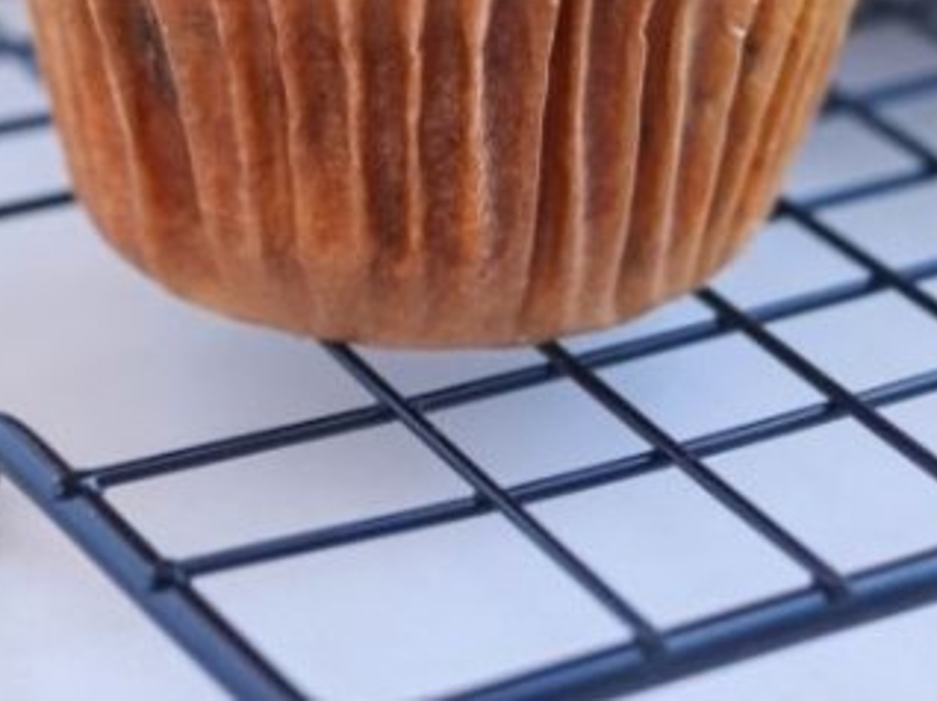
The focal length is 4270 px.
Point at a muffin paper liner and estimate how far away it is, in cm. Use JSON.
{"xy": [428, 107], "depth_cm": 31.6}
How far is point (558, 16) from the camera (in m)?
0.31
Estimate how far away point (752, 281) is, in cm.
35.6
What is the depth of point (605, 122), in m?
0.32
